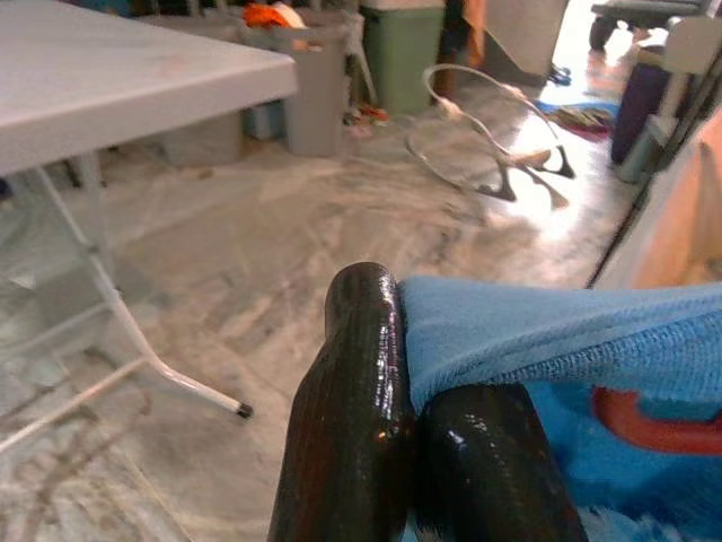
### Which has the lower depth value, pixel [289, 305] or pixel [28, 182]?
pixel [28, 182]

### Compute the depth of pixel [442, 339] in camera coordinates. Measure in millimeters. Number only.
68

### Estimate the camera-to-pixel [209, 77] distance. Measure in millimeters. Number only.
504

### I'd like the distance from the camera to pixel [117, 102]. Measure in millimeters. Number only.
440

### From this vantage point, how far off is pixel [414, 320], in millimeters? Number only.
76

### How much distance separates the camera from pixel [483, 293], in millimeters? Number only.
79

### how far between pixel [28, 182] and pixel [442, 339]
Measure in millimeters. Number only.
941

